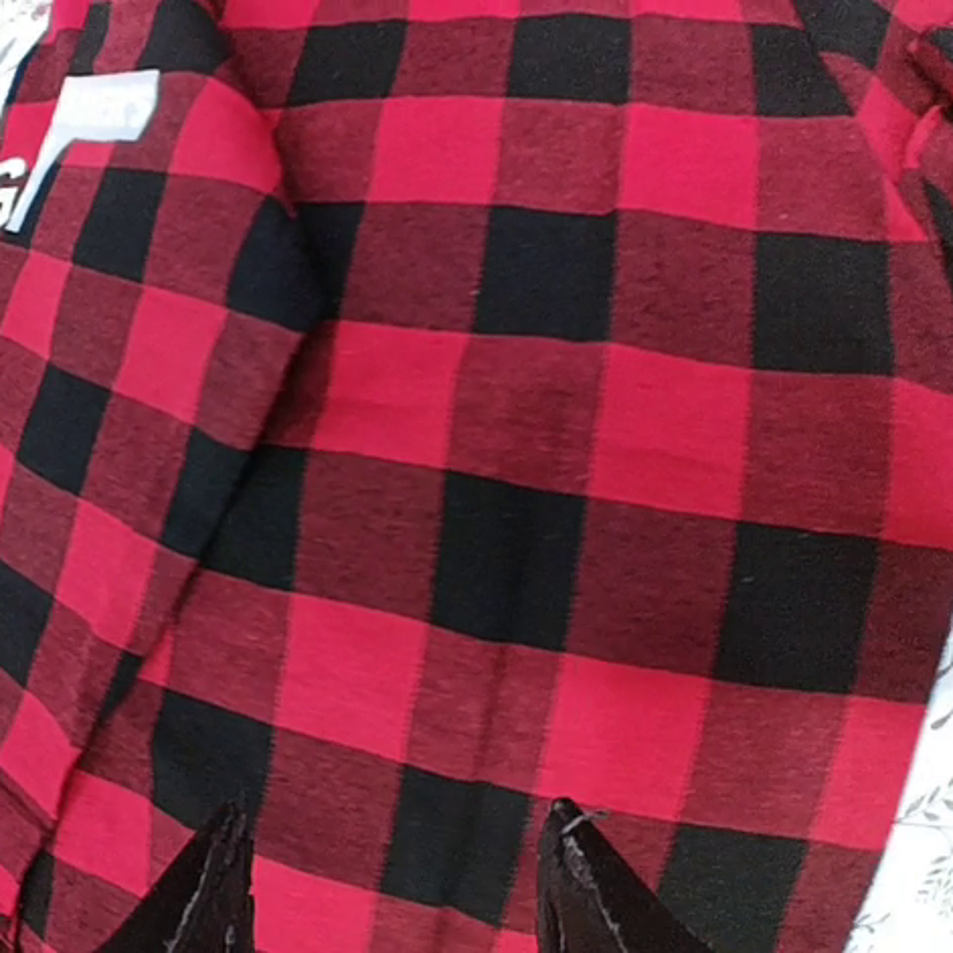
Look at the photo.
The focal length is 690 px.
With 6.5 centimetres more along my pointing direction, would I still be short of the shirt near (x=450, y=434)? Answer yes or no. yes
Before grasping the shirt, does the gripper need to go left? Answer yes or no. no
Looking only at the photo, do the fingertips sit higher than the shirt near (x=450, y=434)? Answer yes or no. no
